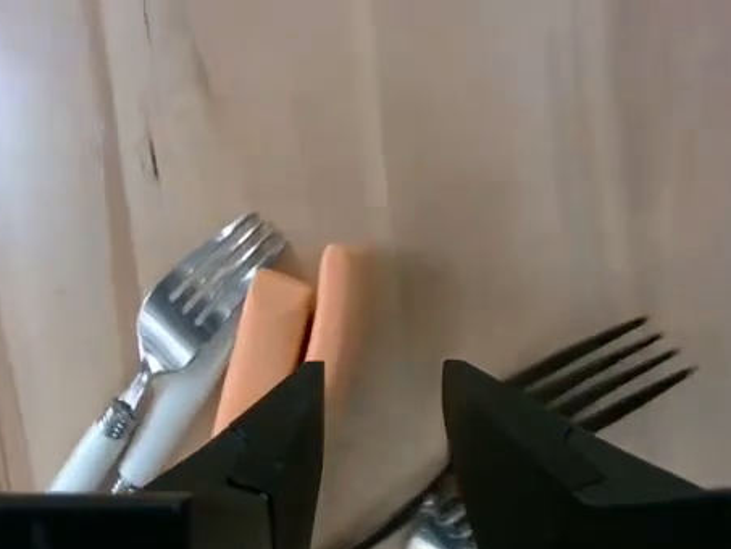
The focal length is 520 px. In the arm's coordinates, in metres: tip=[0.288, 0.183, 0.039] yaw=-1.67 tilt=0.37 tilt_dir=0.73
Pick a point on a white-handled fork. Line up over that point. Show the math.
White-handled fork: at (173, 330)
Spot straight below the gripper: (420, 344)
Gap right in the image ≈ -0.074 m
Gap up in the image ≈ 0.003 m
Image right, in the arm's axes = (cos(yaw), sin(yaw)) = (cos(-1.67), sin(-1.67)) = (-0.099, -0.995)
Image up, in the arm's axes = (-sin(yaw), cos(yaw)) = (0.995, -0.099)
Move = gap right · image right + gap up · image up = -0.074 · (-0.099, -0.995) + 0.003 · (0.995, -0.099) = (0.010, 0.073) m
Goal = tip + move = (0.288, 0.183) + (0.010, 0.073) = (0.298, 0.256) m
Length of the move = √(0.010² + 0.073²) = 0.074 m
Lined up to begin with (within 0.02 m)? 0.074 ≥ 0.02, so no
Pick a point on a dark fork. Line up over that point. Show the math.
Dark fork: at (596, 368)
Spot straight below the gripper: (420, 344)
Gap right in the image ≈ 0.048 m
Gap up in the image ≈ -0.005 m
Image right, in the arm's axes = (cos(yaw), sin(yaw)) = (cos(-1.67), sin(-1.67)) = (-0.099, -0.995)
Image up, in the arm's axes = (-sin(yaw), cos(yaw)) = (0.995, -0.099)
Move = gap right · image right + gap up · image up = 0.048 · (-0.099, -0.995) + (-0.005) · (0.995, -0.099) = (-0.010, -0.047) m
Goal = tip + move = (0.288, 0.183) + (-0.010, -0.047) = (0.278, 0.136) m
Length of the move = √((-0.010)² + (-0.047)²) = 0.048 m
Lined up to begin with (within 0.02 m)? 0.048 ≥ 0.02, so no
